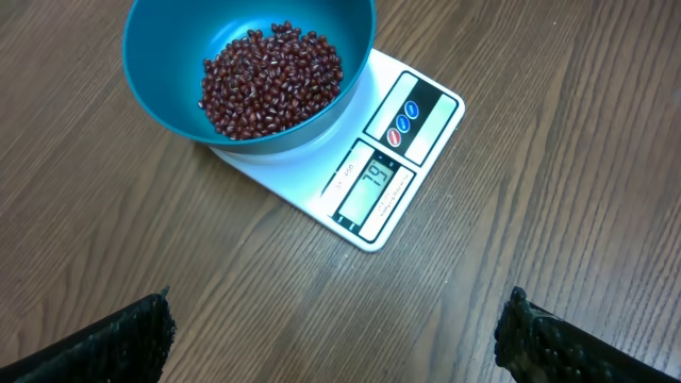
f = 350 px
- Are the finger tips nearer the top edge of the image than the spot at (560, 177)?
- No.
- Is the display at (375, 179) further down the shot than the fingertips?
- No.
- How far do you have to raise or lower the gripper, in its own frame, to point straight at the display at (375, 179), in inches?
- Down by 1.6 inches.
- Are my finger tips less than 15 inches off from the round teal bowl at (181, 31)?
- Yes.
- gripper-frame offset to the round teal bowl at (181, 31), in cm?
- Left by 12.5 centimeters, up by 6.7 centimeters, forward by 22.4 centimeters.
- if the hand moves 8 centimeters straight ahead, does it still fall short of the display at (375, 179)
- Yes.
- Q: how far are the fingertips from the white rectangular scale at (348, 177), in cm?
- 18.7 centimeters.
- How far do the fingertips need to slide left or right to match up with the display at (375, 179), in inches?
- Right by 1.1 inches.
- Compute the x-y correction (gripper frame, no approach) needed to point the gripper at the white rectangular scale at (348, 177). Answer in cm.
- Right by 0.6 centimeters, down by 3.9 centimeters.
